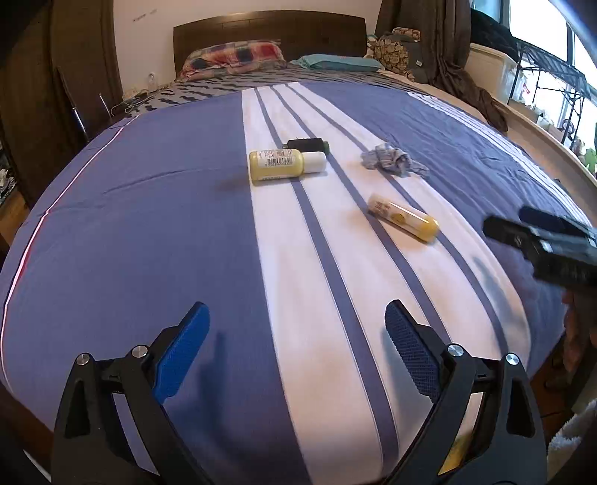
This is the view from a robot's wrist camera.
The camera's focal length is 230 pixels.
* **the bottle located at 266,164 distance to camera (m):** 0.22
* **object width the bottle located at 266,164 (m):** 0.03
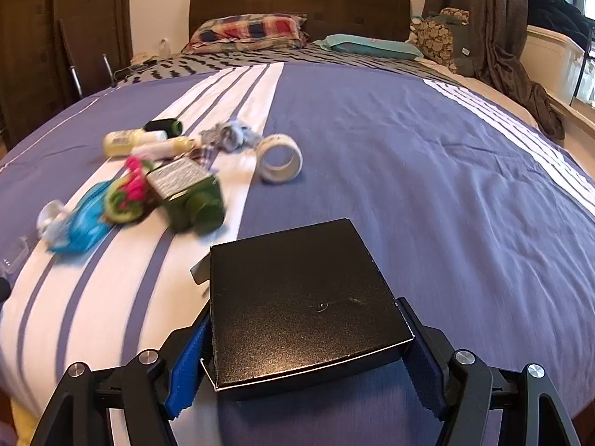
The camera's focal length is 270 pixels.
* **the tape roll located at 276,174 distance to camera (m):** 0.20
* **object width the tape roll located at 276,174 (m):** 0.03
